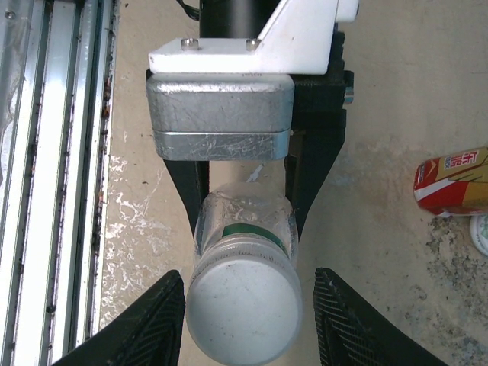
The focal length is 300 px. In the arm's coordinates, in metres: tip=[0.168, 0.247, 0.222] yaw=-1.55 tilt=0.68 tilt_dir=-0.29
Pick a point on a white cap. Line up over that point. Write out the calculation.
White cap: pixel (245, 293)
Where the gripper would land: (248, 283)
Offset right in the image ≈ -0.002 m
Offset up in the image ≈ -0.003 m
Image right, in the arm's axes = (cos(yaw), sin(yaw)) = (cos(-1.55), sin(-1.55)) = (0.021, -1.000)
Image up, in the arm's axes = (-sin(yaw), cos(yaw)) = (1.000, 0.021)
Move = offset right * image right + offset up * image up = -0.002 * (0.021, -1.000) + (-0.003) * (1.000, 0.021) = (-0.003, 0.002) m
Target = tip + move = (0.168, 0.247) + (-0.003, 0.002) = (0.165, 0.249) m
Length of the move = sqrt((-0.003)^2 + 0.002^2) = 0.004 m
Already lined up (within 0.02 m)? 0.004 < 0.02, so yes
